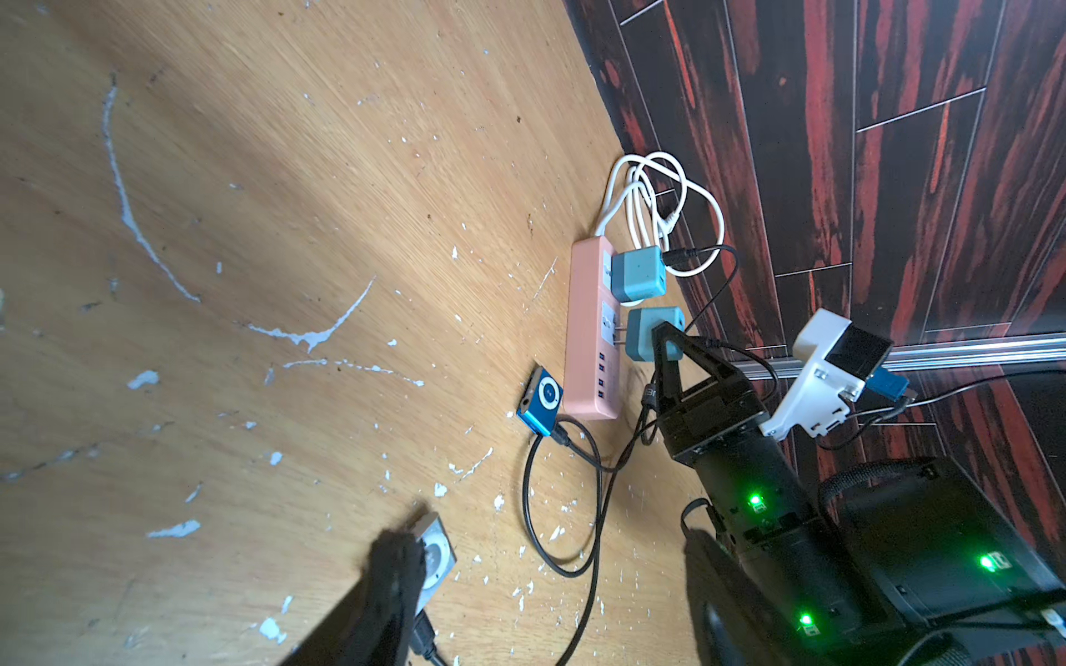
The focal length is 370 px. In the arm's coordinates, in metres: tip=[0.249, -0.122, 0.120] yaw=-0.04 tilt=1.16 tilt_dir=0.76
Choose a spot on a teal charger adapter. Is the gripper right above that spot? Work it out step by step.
Teal charger adapter: pixel (638, 269)
Going straight down, the gripper lands at: (313, 508)
Error right in the image ≈ 0.214 m
Error up in the image ≈ 0.162 m
Image right, in the arm's axes = (cos(yaw), sin(yaw)) = (cos(-0.04), sin(-0.04)) = (0.999, -0.040)
Image up, in the arm's axes = (-sin(yaw), cos(yaw)) = (0.040, 0.999)
Move = error right × image right + error up × image up = 0.214 × (0.999, -0.040) + 0.162 × (0.040, 0.999) = (0.220, 0.153) m
New position = tip + move = (0.249, -0.122) + (0.220, 0.153) = (0.469, 0.031) m
Length of the move = √(0.220² + 0.153²) = 0.268 m
Lined up (within 0.02 m)? 0.268 ≥ 0.02, so no
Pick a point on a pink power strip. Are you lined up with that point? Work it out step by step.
Pink power strip: pixel (590, 389)
Going straight down, the gripper lands at: (313, 508)
Error right in the image ≈ 0.185 m
Error up in the image ≈ 0.062 m
Image right, in the arm's axes = (cos(yaw), sin(yaw)) = (cos(-0.04), sin(-0.04)) = (0.999, -0.040)
Image up, in the arm's axes = (-sin(yaw), cos(yaw)) = (0.040, 0.999)
Move = error right × image right + error up × image up = 0.185 × (0.999, -0.040) + 0.062 × (0.040, 0.999) = (0.187, 0.055) m
New position = tip + move = (0.249, -0.122) + (0.187, 0.055) = (0.436, -0.067) m
Length of the move = √(0.187² + 0.055²) = 0.195 m
Lined up (within 0.02 m)? 0.195 ≥ 0.02, so no
